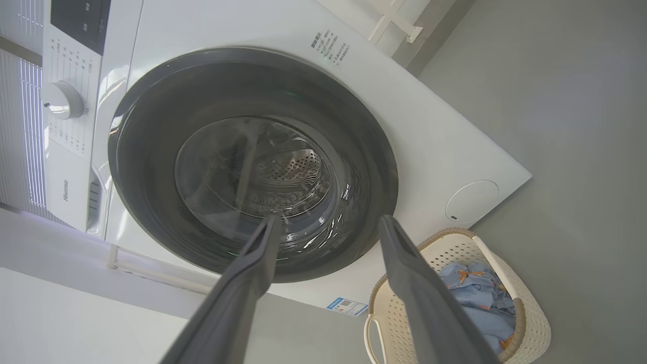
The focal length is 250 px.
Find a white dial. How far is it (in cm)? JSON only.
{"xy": [61, 100], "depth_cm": 33.4}
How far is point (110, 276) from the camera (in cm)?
144.3
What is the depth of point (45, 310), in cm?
115.0
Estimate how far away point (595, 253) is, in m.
0.347
